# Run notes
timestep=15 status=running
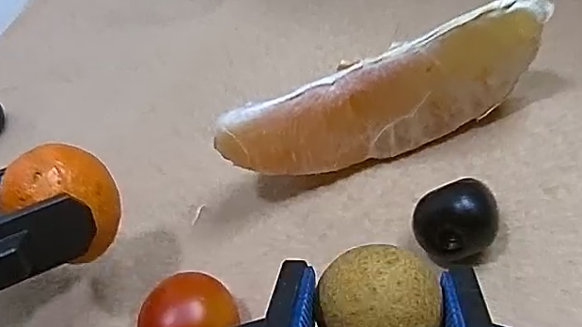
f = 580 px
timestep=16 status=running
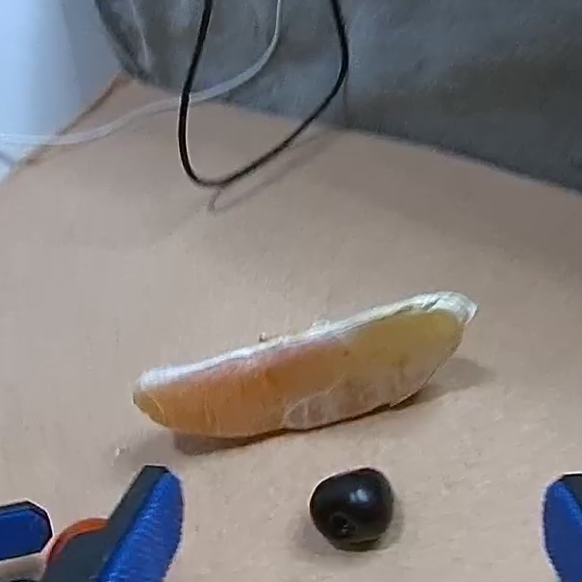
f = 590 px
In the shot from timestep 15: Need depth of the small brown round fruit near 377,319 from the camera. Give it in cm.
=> 10.3
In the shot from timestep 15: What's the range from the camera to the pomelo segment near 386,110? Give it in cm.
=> 18.1
